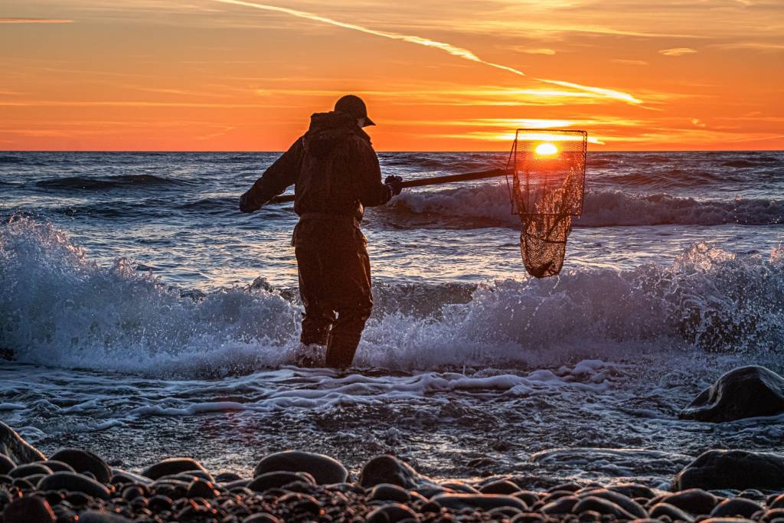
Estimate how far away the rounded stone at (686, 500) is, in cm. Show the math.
Opposite edges: (669, 494), (712, 509)
Physical size ≈ 20.7 cm
Apparent size = √((712 - 669)² + (509 - 494)²) = 46 px
Focal length ≈ 830 px
Depth = focal length · physical size / apparent size = 830 · 20.7 / 46 = 373.5 cm
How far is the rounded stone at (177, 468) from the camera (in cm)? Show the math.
Opposite edges: (141, 474), (200, 463)
Physical size ≈ 30.1 cm
Apparent size = √((200 - 141)² + (474 - 463)²) = 60 px
Depth = focal length · physical size / apparent size = 830 · 30.1 / 60 = 416.4 cm
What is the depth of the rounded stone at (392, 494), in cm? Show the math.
Opposite edges: (368, 494), (411, 497)
Physical size ≈ 18.6 cm
Apparent size = √((411 - 368)² + (497 - 494)²) = 43 px
Depth = focal length · physical size / apparent size = 830 · 18.6 / 43 = 359.0 cm
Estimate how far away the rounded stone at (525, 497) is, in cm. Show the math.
Opposite edges: (514, 495), (539, 495)
Physical size ≈ 11.1 cm
Apparent size = 539 - 514 = 25 px
Depth = focal length · physical size / apparent size = 830 · 11.1 / 25 = 368.5 cm
